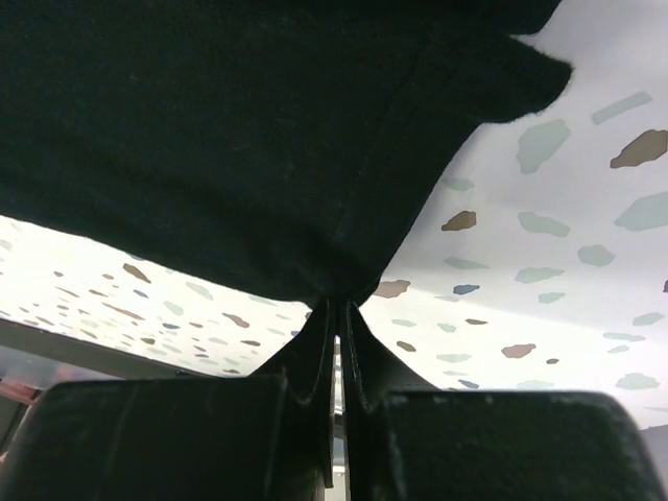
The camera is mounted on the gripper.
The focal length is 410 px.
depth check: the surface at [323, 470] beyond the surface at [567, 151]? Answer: No.
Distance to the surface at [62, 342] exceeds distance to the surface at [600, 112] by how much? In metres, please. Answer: 0.335
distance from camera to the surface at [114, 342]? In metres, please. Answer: 0.374
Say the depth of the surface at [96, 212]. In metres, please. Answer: 0.172
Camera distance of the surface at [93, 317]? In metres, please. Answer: 0.320
